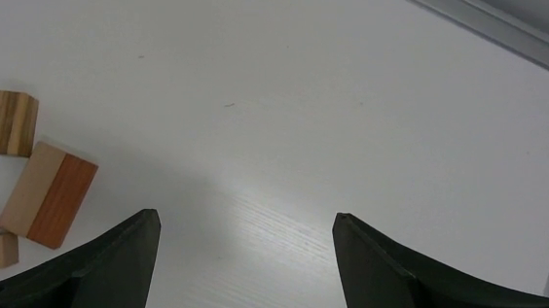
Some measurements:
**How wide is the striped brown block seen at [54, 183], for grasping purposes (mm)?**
62 mm

